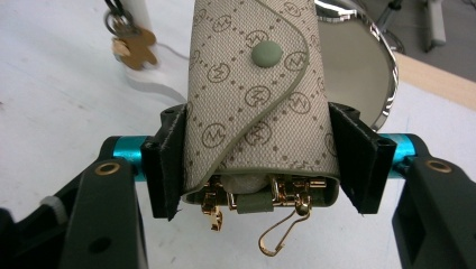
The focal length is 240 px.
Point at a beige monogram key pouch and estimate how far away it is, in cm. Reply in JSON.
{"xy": [258, 135], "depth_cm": 8.8}
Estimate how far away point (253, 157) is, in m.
0.086
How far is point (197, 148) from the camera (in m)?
0.092
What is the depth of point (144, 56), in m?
0.225
